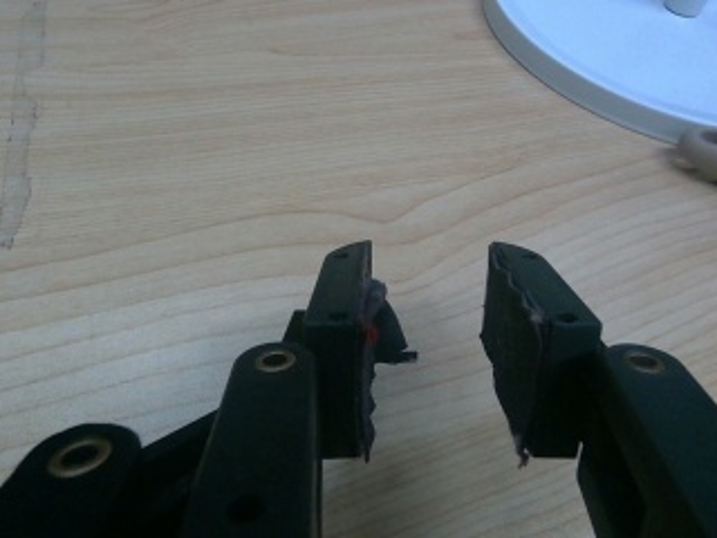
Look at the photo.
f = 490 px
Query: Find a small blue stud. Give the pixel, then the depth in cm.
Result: no small blue stud in view
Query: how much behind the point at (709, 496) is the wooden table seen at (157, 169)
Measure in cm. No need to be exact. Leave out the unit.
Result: 13
